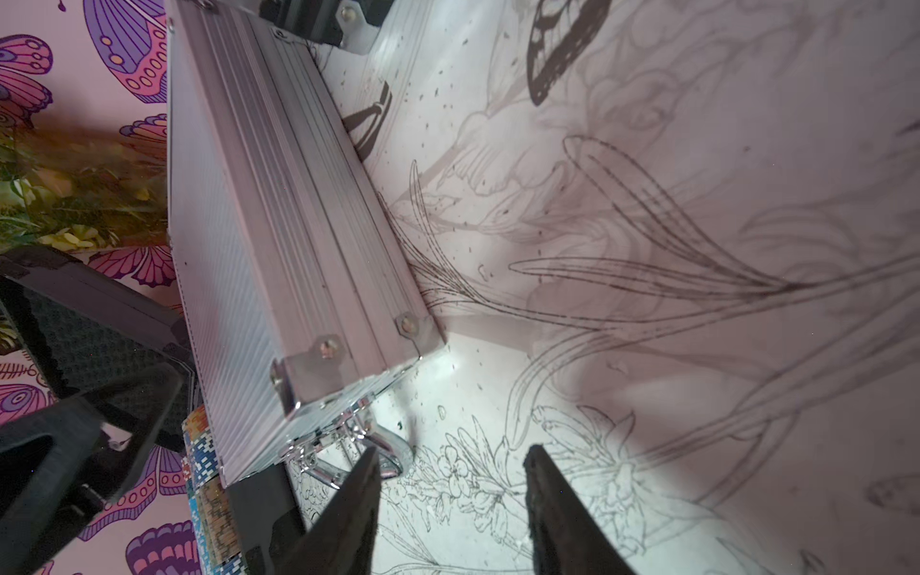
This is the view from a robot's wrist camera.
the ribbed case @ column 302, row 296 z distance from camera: 121 millimeters
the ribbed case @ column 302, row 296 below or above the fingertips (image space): above
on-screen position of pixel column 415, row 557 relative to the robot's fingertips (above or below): below
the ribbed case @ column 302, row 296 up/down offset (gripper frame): up 30 millimeters
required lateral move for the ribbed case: left
